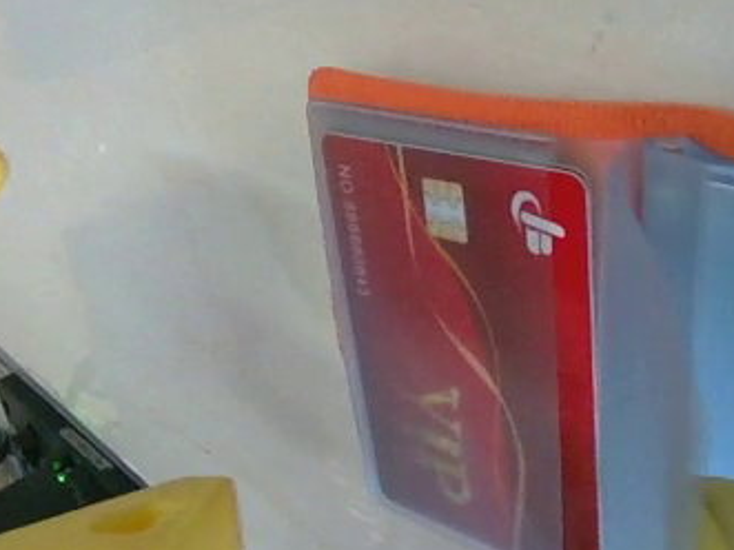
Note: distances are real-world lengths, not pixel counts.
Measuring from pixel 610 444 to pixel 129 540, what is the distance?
8.9 cm

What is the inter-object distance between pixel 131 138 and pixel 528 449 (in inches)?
6.38

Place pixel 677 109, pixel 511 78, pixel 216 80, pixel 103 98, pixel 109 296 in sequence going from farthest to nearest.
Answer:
pixel 109 296 → pixel 103 98 → pixel 216 80 → pixel 511 78 → pixel 677 109

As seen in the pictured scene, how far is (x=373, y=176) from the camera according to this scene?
0.155 meters

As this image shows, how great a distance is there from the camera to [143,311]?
315 millimetres

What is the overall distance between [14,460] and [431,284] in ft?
1.331

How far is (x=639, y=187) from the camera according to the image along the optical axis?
0.410 ft

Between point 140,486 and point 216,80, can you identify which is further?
point 140,486

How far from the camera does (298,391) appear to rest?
9.80 inches

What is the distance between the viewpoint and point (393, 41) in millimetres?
160

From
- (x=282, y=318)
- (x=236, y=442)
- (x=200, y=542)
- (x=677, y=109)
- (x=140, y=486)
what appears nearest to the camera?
(x=200, y=542)

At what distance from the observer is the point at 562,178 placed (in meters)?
0.127

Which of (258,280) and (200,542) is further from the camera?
(258,280)

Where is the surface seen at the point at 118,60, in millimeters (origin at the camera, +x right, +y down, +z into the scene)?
(-70, -61, 250)

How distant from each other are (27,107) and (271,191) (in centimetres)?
15.1

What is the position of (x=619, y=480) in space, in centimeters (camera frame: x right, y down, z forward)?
(4.3, 3.5, 14.7)

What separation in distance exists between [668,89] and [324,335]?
0.406 ft

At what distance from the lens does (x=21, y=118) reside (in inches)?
13.08

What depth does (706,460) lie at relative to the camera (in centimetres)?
13.5

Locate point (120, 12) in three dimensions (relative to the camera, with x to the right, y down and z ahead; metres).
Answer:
(-0.066, -0.071, 0.236)

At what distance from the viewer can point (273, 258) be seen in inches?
8.96

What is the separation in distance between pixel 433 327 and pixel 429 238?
19 millimetres

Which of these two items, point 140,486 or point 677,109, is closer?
point 677,109
